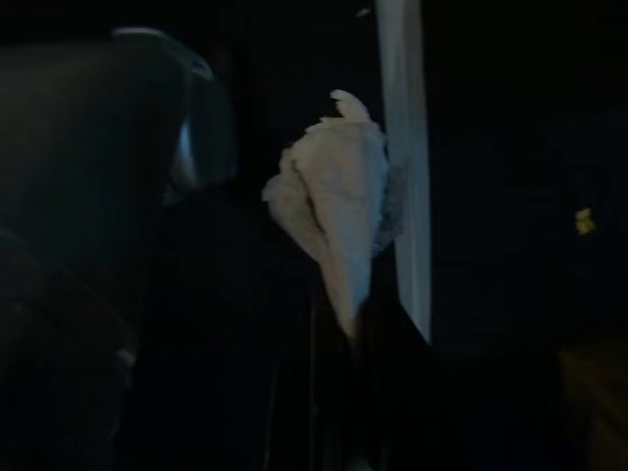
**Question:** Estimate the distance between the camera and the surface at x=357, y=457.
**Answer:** Around 2.7 inches

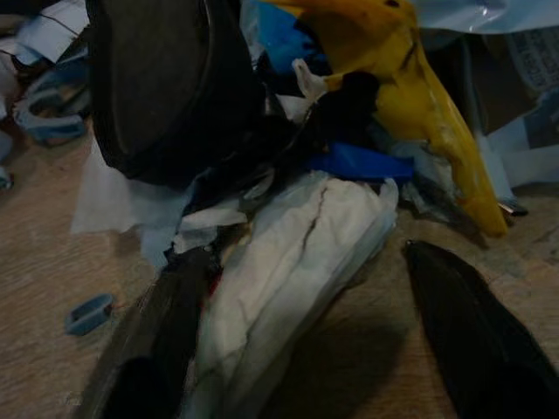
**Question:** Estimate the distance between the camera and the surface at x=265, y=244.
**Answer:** Around 4.0 inches

